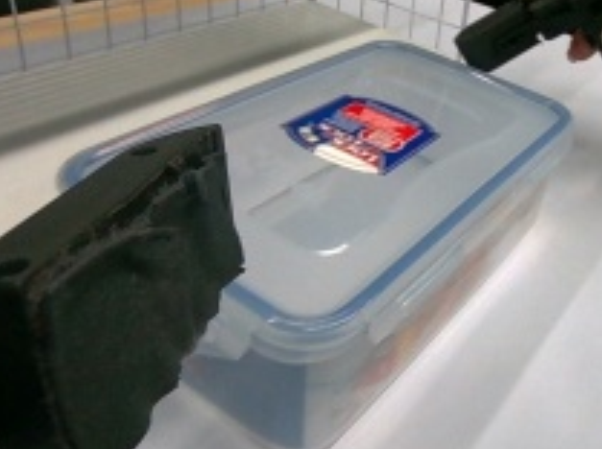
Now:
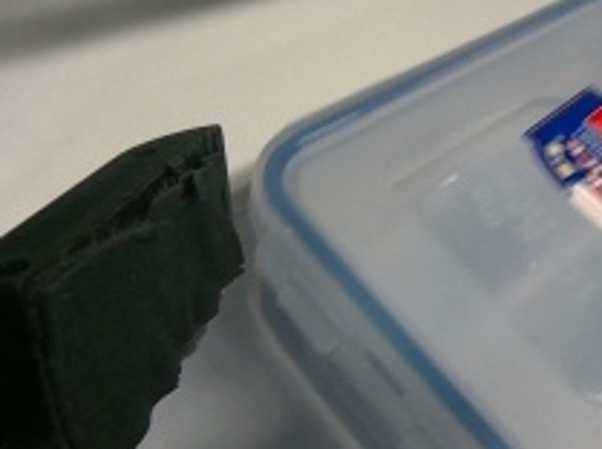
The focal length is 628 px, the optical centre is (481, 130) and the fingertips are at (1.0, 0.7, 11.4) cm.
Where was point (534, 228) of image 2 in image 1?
[279, 172]
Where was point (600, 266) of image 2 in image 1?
[334, 185]
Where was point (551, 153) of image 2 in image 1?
[303, 132]
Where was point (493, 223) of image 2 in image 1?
[246, 173]
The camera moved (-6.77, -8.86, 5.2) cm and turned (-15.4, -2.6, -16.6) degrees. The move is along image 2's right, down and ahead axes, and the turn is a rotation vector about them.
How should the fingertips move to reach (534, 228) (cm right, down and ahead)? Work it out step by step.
Match in image 1: (279, 172)
Lens distortion: small
Without the rotation = (279, 172) rotated by (15.4, 2.6, 16.6) degrees = (325, -53)
Parallax in y = -53 − 228 = -281 px
Pixels from centre = -53 − 130 = -183 px
Depth = (focal length × move down − pixels from centre × move ahead) / parallax = (628 × (-8.86) − (-183) × 5.2) / (-281) = (-5564.08 − (-951.6)) / (-281) = -4612.48 / (-281) = 16.4 cm
Right of the camera = (x − centre x) × depth / focal length = (534 − 481) × 16.4 / 628 = 1.4 cm
Down from the camera = (y − centre y) × depth / focal length = (228 − 130) × 16.4 / 628 = 2.6 cm
Offset = (right, down, depth) − fingertips = (1.4, 2.6, 16.4) − (1.0, 0.7, 11.4) = (0.4, 1.9, 5.0) cm
If I closed now, would that point be between the fingertips? no
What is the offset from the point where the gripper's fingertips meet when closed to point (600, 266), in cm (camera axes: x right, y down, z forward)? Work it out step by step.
Match in image 1: (334, 185)
Lens distortion: small
Without the rotation = (334, 185) rotated by (15.4, 2.6, 16.6) degrees = (376, -24)
Parallax in y = -24 − 266 = -290 px
Pixels from centre = -24 − 130 = -154 px
Depth = (focal length × move down − pixels from centre × move ahead) / parallax = (628 × (-8.86) − (-154) × 5.2) / (-290) = (-5564.08 − (-800.8)) / (-290) = -4763.28 / (-290) = 16.4 cm
Right of the camera = (x − centre x) × depth / focal length = (600 − 481) × 16.4 / 628 = 3.1 cm
Down from the camera = (y − centre y) × depth / focal length = (266 − 130) × 16.4 / 628 = 3.6 cm
Offset = (right, down, depth) − fingertips = (3.1, 3.6, 16.4) − (1.0, 0.7, 11.4) = (2.1, 2.9, 5.0) cm
If I closed now, would that point be between the fingertips? no
